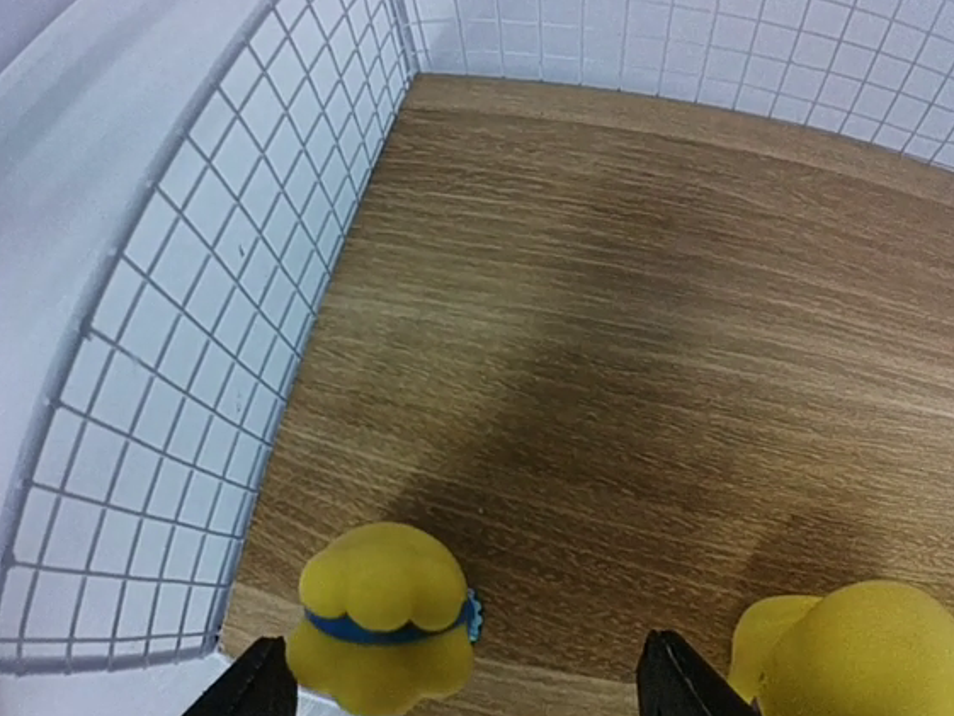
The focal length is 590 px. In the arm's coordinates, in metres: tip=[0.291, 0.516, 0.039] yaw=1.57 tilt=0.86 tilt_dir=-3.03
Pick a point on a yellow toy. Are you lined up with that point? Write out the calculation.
Yellow toy: at (385, 635)
Going straight down, the gripper lands at: (465, 670)
Error right in the image ≈ -0.009 m
Error up in the image ≈ 0.007 m
Image right, in the arm's axes = (cos(yaw), sin(yaw)) = (cos(1.57), sin(1.57)) = (0.001, 1.000)
Image up, in the arm's axes = (-sin(yaw), cos(yaw)) = (-1.000, 0.001)
Move = error right × image right + error up × image up = -0.009 × (0.001, 1.000) + 0.007 × (-1.000, 0.001) = (-0.007, -0.009) m
Target = tip + move = (0.291, 0.516) + (-0.007, -0.009) = (0.284, 0.507) m
Distance to move = √((-0.007)² + (-0.009)²) = 0.011 m
Lined up (within 0.02 m)? 0.011 < 0.02, so yes
